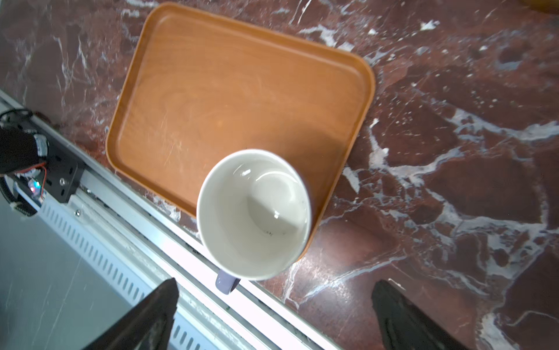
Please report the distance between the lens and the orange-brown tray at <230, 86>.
Maybe 0.245 m.
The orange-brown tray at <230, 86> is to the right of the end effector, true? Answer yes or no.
No
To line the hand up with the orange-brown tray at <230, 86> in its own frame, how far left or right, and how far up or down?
The gripper should go 0.049 m left and 0.070 m up.
